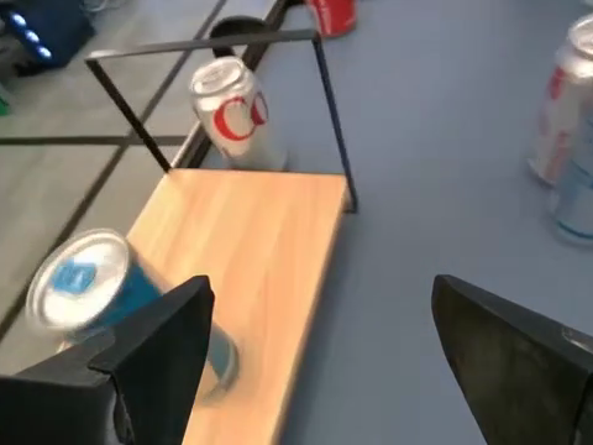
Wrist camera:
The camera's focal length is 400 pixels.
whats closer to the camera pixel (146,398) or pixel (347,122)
pixel (146,398)
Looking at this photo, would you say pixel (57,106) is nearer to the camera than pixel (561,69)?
No
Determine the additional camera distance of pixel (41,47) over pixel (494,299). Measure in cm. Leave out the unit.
261
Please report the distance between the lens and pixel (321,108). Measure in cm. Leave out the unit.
50
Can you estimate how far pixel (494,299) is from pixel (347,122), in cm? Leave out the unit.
40
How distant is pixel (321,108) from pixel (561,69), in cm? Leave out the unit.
27
